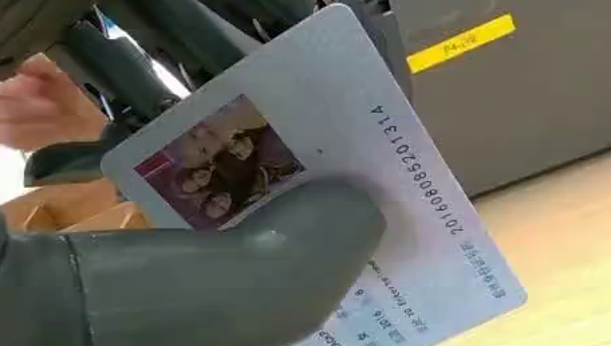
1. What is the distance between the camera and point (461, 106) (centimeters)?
37.5 centimeters.
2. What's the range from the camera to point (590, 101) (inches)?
13.8 inches.
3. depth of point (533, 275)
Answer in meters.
0.267 meters.
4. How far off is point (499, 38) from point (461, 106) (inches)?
2.0 inches.
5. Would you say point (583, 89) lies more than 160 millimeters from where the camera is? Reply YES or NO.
YES.
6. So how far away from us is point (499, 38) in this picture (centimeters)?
35.2 centimeters.
